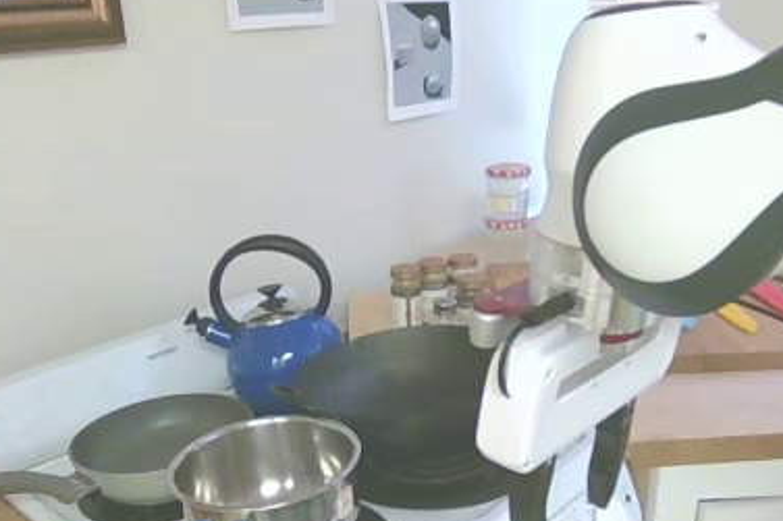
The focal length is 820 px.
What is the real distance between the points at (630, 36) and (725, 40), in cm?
4.7
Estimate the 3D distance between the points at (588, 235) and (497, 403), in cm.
13.5
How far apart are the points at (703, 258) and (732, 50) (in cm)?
14.5
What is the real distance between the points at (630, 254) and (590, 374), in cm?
16.5
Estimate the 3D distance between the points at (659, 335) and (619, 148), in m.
0.25
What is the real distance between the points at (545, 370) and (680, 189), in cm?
15.4
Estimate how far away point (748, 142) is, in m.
0.32
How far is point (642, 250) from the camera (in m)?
0.36
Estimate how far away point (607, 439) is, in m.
0.60
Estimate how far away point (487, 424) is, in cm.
49.2
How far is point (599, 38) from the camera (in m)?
0.44
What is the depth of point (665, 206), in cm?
34.2
